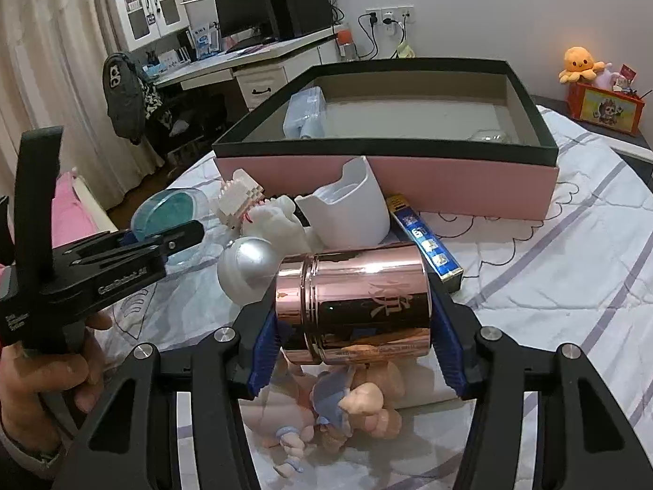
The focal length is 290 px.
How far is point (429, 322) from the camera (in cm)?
8.9
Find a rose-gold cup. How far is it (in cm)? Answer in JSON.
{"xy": [359, 305], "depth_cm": 9.1}
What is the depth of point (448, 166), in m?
0.182
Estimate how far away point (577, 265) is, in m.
0.146
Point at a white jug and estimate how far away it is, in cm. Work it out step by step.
Position in the image: (346, 212)
Edges: (316, 232), (380, 191)
Size in pixels = √((380 - 316)² + (232 - 191)²) = 76 px
True size ≈ 4.9 cm
Distance = focal length · true size / size in pixels = 290 · 4.9 / 76 = 18.7 cm
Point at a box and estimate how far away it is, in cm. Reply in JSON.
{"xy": [411, 114], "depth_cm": 33.5}
